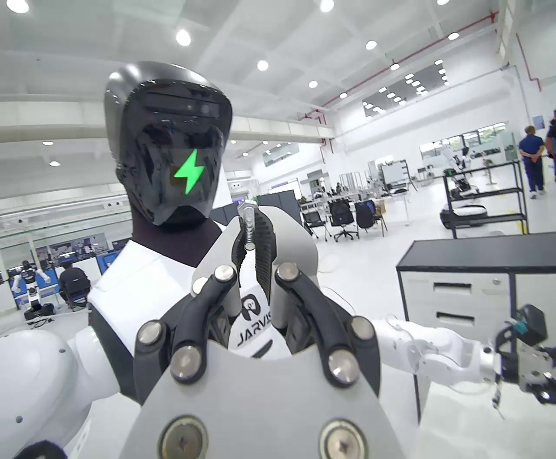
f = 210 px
Compute the depth of the small metal bolt at pixel x=247, y=231 in camera coordinates.
A: 0.42m
B: 0.12m
C: 0.23m
=> B: 0.12m
Where along the depth axis is pixel x=163, y=343, counting from the camera?
A: 0.14m
B: 0.07m
=> B: 0.07m
Roughly how far is pixel x=157, y=141 from the small metal bolt at pixel x=247, y=231 in the actual scene?
A: 0.05m
B: 0.08m
C: 0.13m
D: 0.22m
=> D: 0.22m
How far does the camera sit from pixel x=68, y=103?
A: 5.84m
B: 9.41m
C: 3.63m
D: 2.25m
=> C: 3.63m
